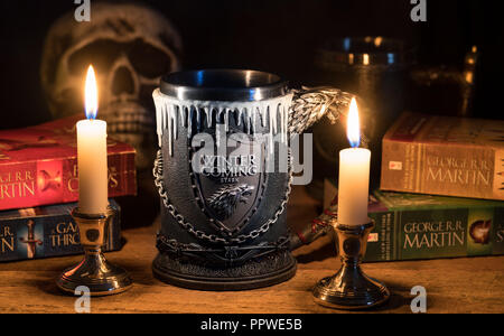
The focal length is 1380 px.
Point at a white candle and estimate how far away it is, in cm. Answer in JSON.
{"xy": [92, 155], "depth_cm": 88.9}
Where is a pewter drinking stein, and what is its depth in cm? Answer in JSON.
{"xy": [229, 175], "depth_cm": 89.1}
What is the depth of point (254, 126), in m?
0.889
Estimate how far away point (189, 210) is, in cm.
90.6
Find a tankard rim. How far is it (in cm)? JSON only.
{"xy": [223, 85], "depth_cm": 93.4}
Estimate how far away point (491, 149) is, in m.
0.970
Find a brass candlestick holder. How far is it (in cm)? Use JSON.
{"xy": [94, 260], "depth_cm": 91.5}
